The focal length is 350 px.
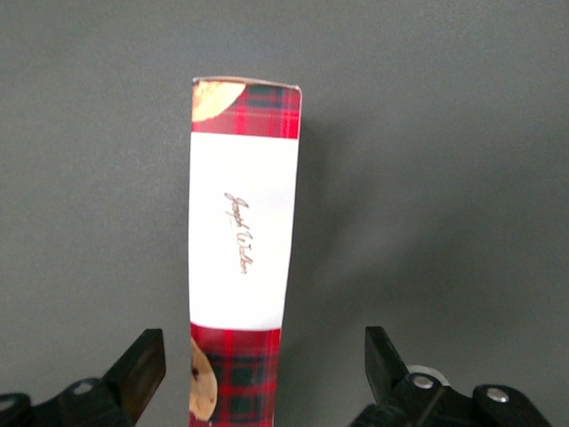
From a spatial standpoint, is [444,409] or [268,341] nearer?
[444,409]

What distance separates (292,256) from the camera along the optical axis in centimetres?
22.1

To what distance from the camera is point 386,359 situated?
117 millimetres

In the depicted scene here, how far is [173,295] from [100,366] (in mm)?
71

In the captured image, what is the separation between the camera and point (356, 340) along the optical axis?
0.223 m

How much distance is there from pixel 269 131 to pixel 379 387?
0.099m

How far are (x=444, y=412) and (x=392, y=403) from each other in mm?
17

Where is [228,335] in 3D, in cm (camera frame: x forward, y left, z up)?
(13.0, 2.2, -4.4)

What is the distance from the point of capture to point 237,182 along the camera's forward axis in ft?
0.403

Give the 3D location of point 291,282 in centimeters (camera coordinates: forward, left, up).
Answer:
(22.3, -0.3, -4.2)

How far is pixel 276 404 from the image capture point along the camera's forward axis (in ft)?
0.766

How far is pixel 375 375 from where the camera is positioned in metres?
0.128

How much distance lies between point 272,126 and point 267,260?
0.157 ft

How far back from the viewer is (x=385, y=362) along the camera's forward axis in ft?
0.379

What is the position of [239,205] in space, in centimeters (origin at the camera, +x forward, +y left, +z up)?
(12.4, 1.7, 0.4)

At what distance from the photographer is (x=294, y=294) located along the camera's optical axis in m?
0.224

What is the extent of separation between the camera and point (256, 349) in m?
0.131

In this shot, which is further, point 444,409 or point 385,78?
point 385,78

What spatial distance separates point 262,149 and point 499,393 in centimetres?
10.2

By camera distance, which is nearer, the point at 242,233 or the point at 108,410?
the point at 108,410

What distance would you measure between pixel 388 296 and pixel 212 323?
0.130 meters

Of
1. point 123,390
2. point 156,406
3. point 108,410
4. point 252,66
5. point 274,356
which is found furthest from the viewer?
point 156,406

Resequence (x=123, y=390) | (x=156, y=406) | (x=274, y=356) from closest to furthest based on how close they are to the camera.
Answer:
(x=123, y=390)
(x=274, y=356)
(x=156, y=406)
